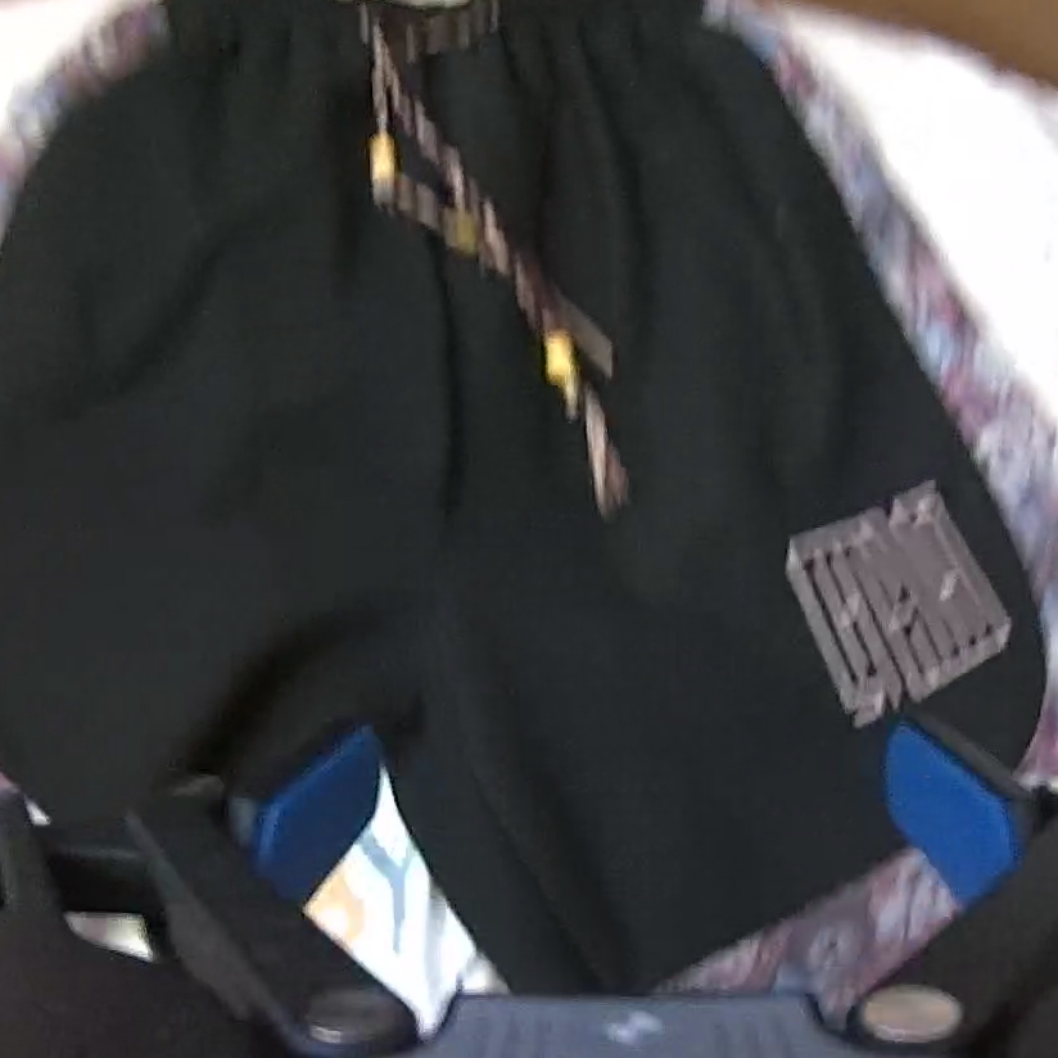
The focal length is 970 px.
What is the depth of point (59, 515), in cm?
30.5
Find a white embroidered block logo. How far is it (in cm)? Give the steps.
Position in the image: (900, 610)
Endpoints: (858, 515), (938, 689)
Apparent size = sqrt((938 - 858)**2 + (689 - 515)**2) = 192 px
Real size ~ 7.4 cm
Distance = focal length * real size / apparent size = 970 * 7.4 / 192 = 37.4 cm
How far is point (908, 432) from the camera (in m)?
0.385
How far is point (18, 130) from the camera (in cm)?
32.6
